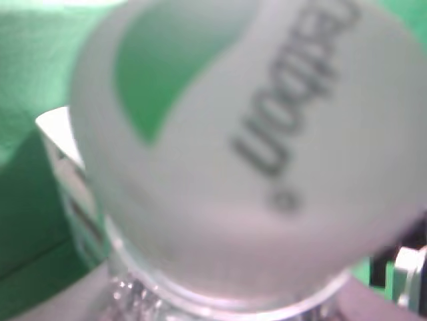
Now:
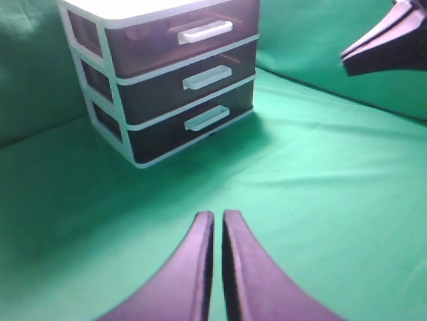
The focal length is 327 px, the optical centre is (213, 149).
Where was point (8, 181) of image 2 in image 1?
out of view
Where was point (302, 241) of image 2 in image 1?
out of view
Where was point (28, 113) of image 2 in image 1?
[8, 247]
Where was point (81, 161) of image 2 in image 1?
hidden
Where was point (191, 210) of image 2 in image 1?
out of view
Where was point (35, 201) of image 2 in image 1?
out of view
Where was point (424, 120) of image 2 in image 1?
out of view
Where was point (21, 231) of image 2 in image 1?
out of view
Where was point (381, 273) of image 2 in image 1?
out of view
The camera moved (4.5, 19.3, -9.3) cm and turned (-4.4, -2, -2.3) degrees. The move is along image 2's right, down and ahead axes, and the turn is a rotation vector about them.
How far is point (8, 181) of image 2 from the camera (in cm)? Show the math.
Same point in image 1: out of view, so can't triangulate
Depth ≈ 63.5 cm
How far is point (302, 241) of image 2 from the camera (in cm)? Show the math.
Same point in image 1: out of view, so can't triangulate
Depth ≈ 52.0 cm
